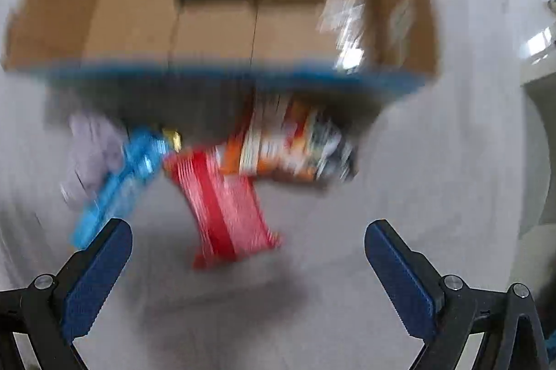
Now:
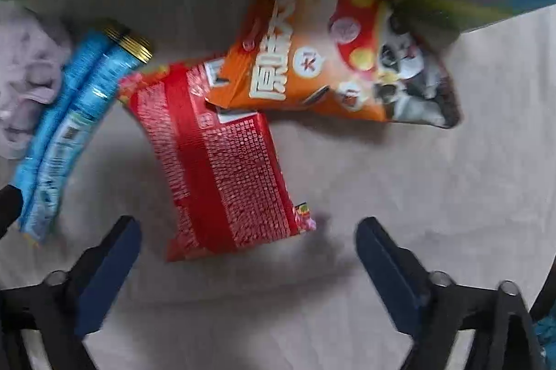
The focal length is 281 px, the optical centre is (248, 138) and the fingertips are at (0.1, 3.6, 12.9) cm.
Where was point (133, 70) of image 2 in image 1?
[170, 152]
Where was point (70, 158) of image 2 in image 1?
[129, 206]
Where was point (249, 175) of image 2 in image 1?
[242, 213]
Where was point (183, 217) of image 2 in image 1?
[204, 238]
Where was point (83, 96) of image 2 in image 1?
[140, 166]
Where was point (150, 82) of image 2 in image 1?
[182, 158]
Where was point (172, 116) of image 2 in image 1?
[196, 177]
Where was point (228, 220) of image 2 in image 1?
[231, 239]
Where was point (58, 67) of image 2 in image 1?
[122, 147]
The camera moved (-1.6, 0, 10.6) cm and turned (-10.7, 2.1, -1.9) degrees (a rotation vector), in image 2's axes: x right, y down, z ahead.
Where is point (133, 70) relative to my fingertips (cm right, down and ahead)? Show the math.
Match in image 1: (170, 152)
Lens distortion: too large to triangulate
Depth by eye ~ 15.0 cm
Right of the camera ~ -6.7 cm
Down from the camera ~ -4.0 cm
Offset = (right, down, depth) - fingertips = (-6.7, -4.0, 15.0) - (0.1, 3.6, 12.9) = (-6.8, -7.6, 2.1) cm
Would the fingertips close on that exact spot? no
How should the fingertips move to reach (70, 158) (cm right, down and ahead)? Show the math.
Match in image 1: (129, 206)
Lens distortion: too large to triangulate
Depth by eye ~ 15.3 cm
Right of the camera ~ -11.3 cm
Down from the camera ~ 1.3 cm
Offset = (right, down, depth) - fingertips = (-11.3, 1.3, 15.3) - (0.1, 3.6, 12.9) = (-11.4, -2.3, 2.4) cm
Would the fingertips close on that exact spot? no
